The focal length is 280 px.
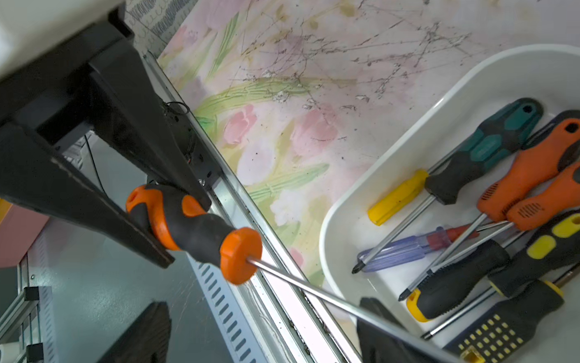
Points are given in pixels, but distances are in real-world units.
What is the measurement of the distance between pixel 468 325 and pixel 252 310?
0.218m

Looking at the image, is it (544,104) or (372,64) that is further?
(372,64)

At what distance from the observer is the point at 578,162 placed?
230mm

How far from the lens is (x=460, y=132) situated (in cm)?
29.3

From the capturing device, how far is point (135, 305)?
43.6 centimetres

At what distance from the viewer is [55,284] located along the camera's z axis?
0.549 metres

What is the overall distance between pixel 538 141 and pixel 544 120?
0.033 metres

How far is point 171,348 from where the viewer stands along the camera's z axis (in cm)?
38.7

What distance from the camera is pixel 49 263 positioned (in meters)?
0.578

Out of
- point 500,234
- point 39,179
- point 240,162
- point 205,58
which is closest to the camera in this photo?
point 39,179

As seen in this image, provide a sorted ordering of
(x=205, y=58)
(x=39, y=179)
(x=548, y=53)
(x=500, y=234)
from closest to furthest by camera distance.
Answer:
1. (x=39, y=179)
2. (x=548, y=53)
3. (x=500, y=234)
4. (x=205, y=58)

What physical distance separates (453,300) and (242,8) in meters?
0.512

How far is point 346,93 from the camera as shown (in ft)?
1.177

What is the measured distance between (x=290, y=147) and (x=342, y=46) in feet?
0.486

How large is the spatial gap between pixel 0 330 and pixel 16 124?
79.9 cm

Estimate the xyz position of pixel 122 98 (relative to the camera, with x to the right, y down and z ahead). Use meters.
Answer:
(-0.069, -0.032, 0.104)

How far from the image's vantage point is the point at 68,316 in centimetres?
50.4

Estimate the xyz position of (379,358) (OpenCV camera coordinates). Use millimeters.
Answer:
(25, 47, 88)

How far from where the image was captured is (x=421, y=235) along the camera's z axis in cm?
29.0

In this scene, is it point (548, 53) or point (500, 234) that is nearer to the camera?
point (548, 53)

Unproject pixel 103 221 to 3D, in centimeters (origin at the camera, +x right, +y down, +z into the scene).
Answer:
(-7.2, 1.4, 10.1)

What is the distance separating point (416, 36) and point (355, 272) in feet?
0.864
